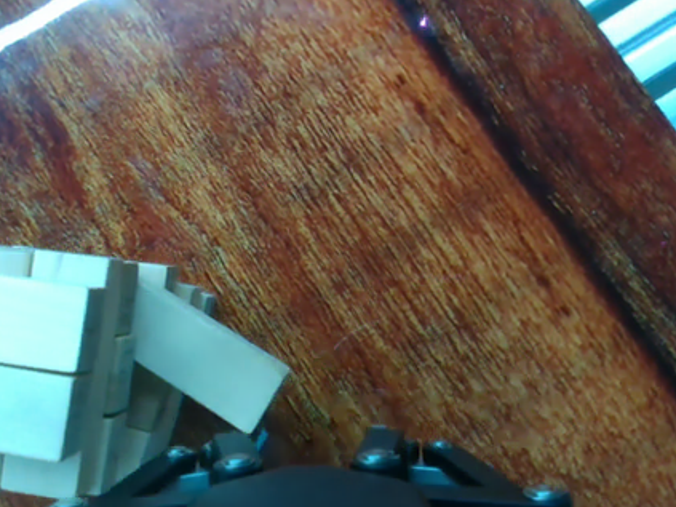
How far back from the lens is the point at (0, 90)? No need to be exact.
32 cm

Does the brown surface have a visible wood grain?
Yes, the brown surface shows a clear wood grain.

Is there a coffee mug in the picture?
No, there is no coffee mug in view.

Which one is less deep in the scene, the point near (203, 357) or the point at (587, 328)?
the point near (203, 357)

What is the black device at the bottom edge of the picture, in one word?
Gripper

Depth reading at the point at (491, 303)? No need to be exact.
30 cm

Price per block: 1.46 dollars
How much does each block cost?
Each block costs 1.46 dollars.

